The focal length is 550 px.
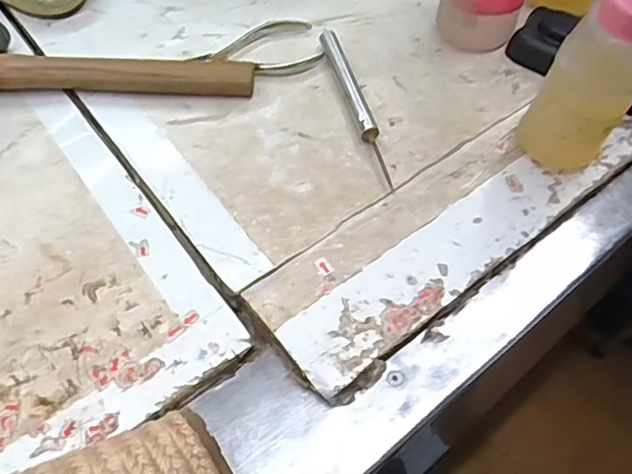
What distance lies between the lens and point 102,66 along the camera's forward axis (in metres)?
0.38

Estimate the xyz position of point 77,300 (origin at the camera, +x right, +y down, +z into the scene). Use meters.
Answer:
(-0.128, 0.034, 0.297)

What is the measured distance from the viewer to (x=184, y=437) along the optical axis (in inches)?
8.44

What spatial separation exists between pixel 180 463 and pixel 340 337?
10.8cm

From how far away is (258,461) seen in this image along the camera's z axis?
0.882 ft

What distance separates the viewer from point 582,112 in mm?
305

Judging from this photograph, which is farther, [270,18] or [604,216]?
[270,18]

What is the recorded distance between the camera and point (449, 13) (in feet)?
1.29

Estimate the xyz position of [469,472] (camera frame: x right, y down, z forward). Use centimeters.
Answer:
(28.2, 43.3, 101.4)

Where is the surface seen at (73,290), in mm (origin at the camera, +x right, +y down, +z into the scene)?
(-131, 29, 300)

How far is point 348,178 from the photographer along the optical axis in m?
0.34

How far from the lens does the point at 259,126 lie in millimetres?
367

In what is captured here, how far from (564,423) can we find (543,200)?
106.2 centimetres

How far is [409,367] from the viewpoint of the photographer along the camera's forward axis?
0.30 m

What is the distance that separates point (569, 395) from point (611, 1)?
110.3 cm

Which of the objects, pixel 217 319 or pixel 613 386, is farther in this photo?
pixel 613 386

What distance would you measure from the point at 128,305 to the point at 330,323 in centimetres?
10.9

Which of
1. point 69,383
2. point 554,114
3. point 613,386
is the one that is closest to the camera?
point 69,383

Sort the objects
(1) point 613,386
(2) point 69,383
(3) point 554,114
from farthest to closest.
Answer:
(1) point 613,386 > (3) point 554,114 > (2) point 69,383

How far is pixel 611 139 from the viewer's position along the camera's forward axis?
1.204ft

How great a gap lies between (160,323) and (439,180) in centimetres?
18.7

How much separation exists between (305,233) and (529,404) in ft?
3.63

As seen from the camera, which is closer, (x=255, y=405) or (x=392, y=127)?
(x=255, y=405)
